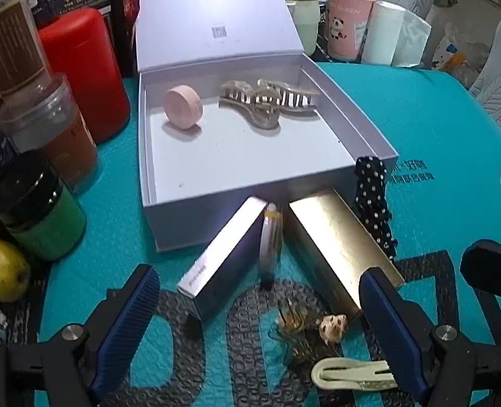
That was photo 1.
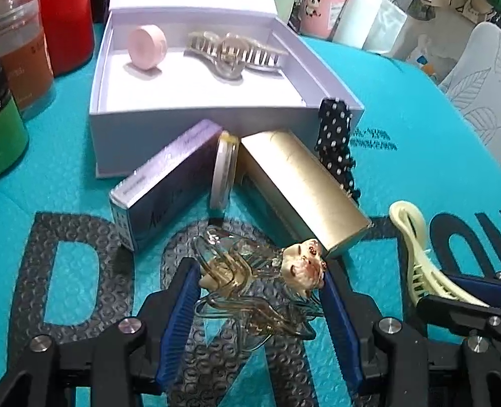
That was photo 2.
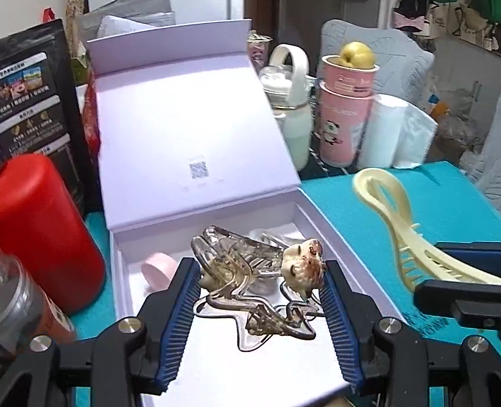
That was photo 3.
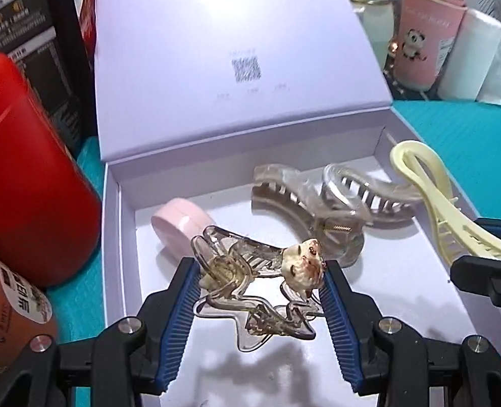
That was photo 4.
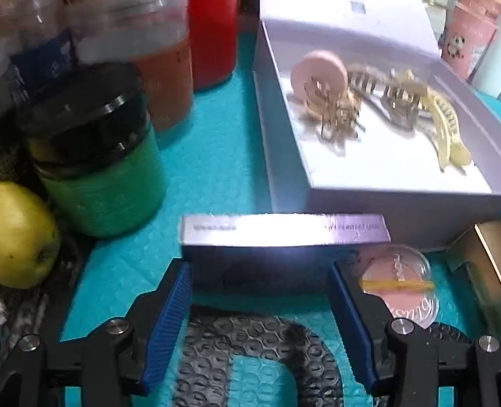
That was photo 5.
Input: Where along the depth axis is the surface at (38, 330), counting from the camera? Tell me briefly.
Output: Maybe 12.7 cm.
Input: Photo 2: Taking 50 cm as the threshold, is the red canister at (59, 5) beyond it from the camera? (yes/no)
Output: No.
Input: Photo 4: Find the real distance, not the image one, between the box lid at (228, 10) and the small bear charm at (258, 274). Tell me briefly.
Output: 21.0 cm or so.
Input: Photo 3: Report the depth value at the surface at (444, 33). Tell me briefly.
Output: 167.6 cm from the camera.
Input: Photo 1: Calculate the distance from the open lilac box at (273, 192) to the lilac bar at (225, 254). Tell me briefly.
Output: Somewhere around 6.7 cm.
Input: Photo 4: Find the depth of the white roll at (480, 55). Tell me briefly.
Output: 27.4 cm, roughly.
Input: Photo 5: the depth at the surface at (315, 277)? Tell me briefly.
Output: 14.2 cm.
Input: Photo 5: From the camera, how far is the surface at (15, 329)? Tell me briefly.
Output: I'd estimate 12.4 cm.
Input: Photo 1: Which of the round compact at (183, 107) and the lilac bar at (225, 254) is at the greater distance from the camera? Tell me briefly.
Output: The round compact is deeper.
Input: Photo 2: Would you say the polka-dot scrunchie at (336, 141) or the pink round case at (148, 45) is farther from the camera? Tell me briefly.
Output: The pink round case.
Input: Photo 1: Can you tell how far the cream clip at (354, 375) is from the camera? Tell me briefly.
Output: Maybe 16.9 cm.
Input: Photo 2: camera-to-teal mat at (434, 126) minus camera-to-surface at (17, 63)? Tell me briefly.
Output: About 19.5 cm further away.
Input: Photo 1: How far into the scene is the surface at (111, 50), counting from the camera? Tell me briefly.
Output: I'd say 30.6 cm.
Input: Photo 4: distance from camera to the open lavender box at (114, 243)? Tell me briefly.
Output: 17.4 cm.
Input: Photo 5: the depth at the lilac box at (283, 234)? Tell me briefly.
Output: Around 12.0 cm.
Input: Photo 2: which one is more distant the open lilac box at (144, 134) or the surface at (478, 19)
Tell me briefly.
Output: I think the surface at (478, 19).
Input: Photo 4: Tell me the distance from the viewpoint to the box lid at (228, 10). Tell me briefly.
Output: It's 21.3 cm away.
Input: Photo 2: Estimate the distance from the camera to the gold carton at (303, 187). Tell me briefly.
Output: Approximately 20.2 cm.
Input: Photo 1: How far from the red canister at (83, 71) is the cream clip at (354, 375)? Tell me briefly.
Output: 36.8 cm or so.
